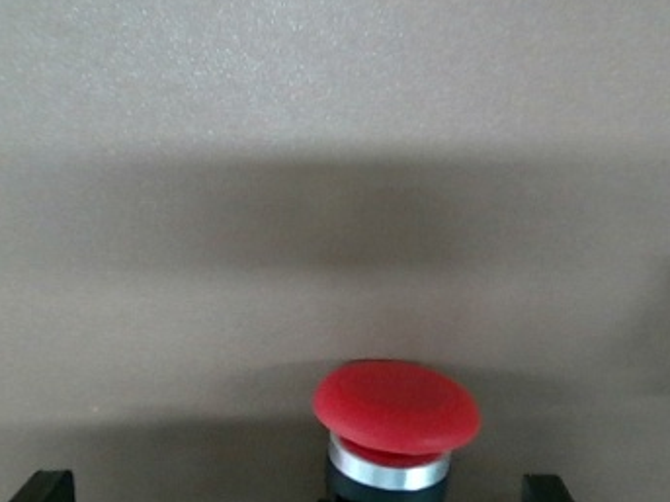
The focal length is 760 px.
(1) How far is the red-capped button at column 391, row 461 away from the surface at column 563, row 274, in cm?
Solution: 6.6 centimetres
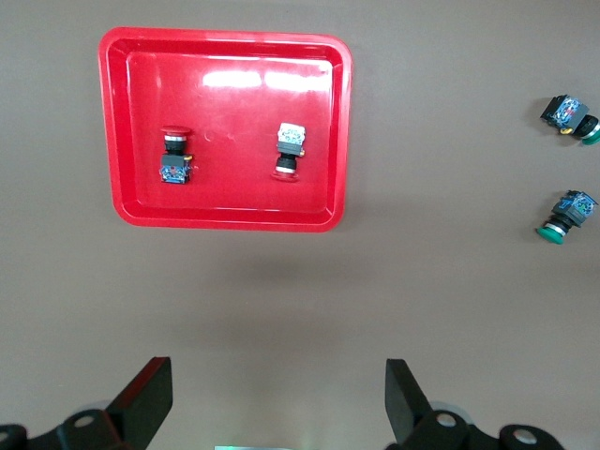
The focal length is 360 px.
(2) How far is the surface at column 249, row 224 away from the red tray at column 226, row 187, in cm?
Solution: 6.8 centimetres
